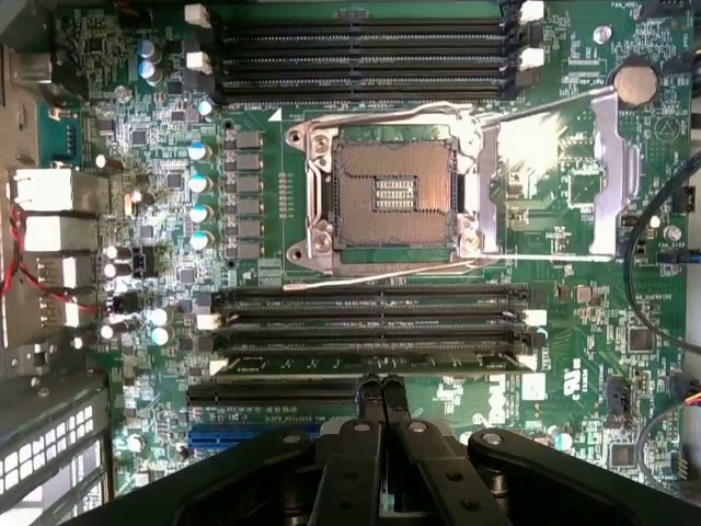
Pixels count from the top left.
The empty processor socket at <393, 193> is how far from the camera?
20.6 cm.
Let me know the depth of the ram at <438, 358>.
20.4 cm.
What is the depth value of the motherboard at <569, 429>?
21.3 cm.
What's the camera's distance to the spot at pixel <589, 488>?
8.1 cm.
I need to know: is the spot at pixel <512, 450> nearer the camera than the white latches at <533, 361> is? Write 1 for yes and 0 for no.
1
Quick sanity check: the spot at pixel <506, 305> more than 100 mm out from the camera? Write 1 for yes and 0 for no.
1
